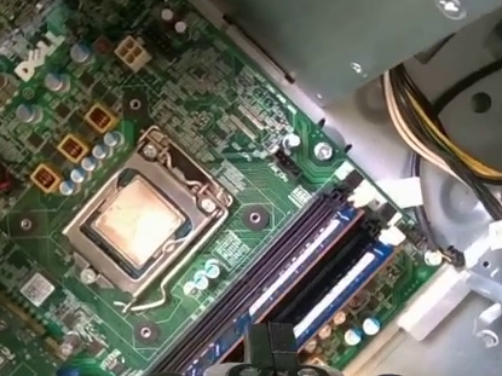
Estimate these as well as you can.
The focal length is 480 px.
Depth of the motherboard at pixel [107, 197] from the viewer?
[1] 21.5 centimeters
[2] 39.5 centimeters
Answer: [1] 21.5 centimeters
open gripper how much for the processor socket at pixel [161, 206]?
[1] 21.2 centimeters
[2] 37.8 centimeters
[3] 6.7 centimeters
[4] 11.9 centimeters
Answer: [3] 6.7 centimeters
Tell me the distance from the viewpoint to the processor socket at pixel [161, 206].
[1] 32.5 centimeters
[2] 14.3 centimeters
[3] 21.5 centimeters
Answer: [3] 21.5 centimeters
